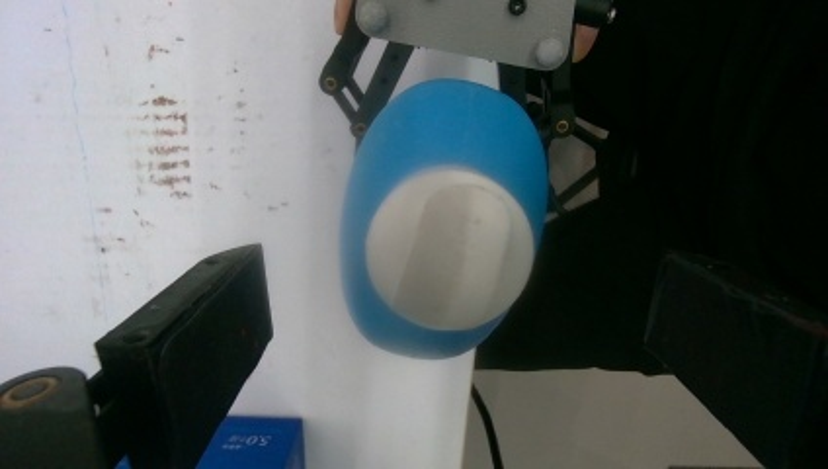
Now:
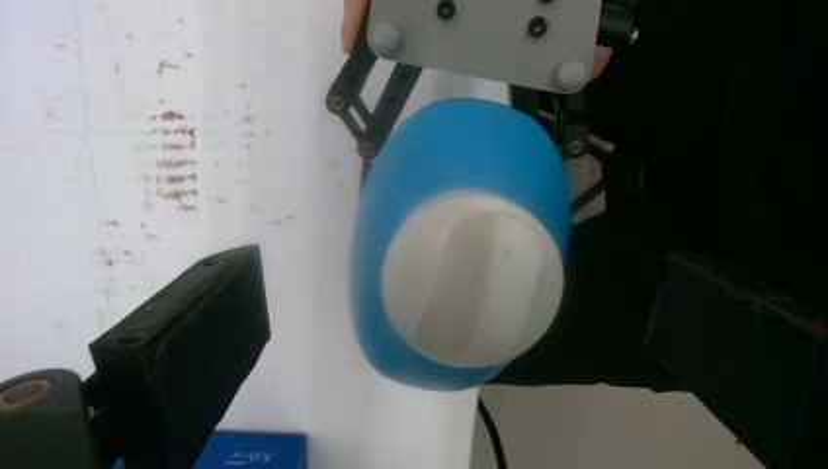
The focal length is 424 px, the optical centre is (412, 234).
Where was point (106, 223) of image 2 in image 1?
[98, 210]
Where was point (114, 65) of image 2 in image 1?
[103, 49]
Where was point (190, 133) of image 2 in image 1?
[182, 119]
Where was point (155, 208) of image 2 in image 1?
[148, 194]
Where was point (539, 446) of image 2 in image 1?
[534, 432]
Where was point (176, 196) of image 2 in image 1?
[169, 182]
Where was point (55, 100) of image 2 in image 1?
[44, 85]
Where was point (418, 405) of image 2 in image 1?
[413, 389]
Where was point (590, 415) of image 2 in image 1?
[583, 401]
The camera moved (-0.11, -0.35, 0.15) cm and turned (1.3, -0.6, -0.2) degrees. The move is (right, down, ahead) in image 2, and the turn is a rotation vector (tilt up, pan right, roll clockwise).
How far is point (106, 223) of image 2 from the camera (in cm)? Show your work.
In image 1: (98, 210)
Lens distortion: small
With the camera's turn undone = (98, 210) rotated by (-1.3, 0.6, 0.2) degrees = (105, 219)
Disparity in y = 219 - 223 = -4 px, too small to triangulate
Estimated depth ~ 30.4 cm
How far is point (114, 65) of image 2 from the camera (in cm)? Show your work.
In image 1: (103, 49)
Lens distortion: small
With the camera's turn undone = (103, 49) rotated by (-1.3, 0.6, 0.2) degrees = (113, 61)
Disparity in y = 61 - 65 = -4 px, too small to triangulate
Estimated depth ~ 28.0 cm
